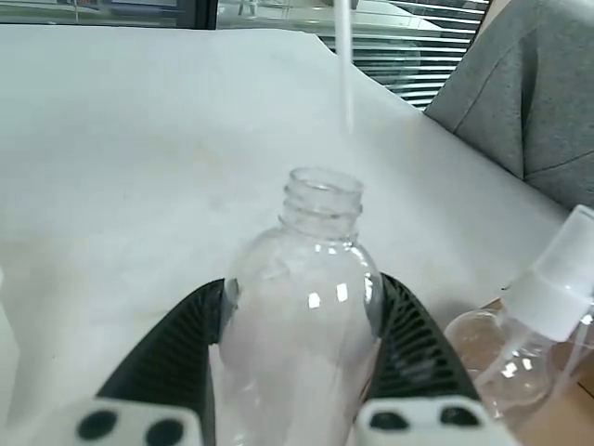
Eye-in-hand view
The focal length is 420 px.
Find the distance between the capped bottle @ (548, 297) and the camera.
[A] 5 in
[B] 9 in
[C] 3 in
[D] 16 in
A
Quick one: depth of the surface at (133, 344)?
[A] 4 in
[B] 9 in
B
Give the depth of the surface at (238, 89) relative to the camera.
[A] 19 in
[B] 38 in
A
